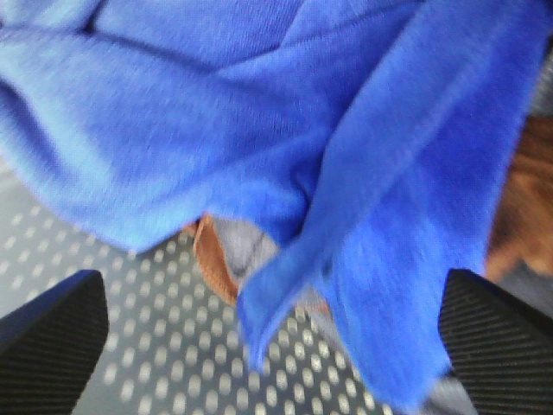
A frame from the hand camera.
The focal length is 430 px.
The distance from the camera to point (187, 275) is 23.1 centimetres.
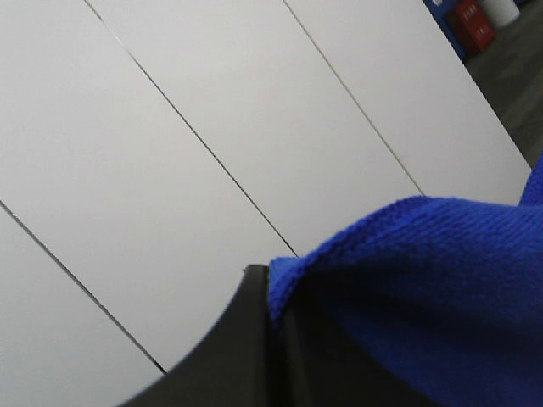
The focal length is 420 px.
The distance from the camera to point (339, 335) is 8.1 centimetres.
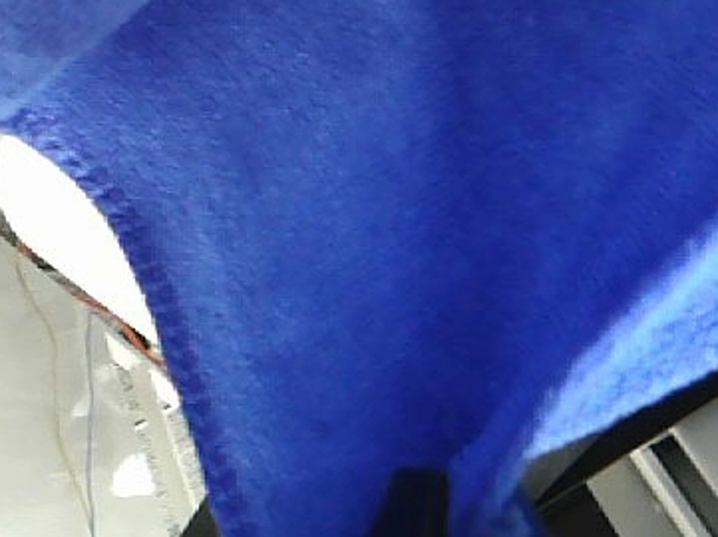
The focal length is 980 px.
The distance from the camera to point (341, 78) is 13.7 centimetres.
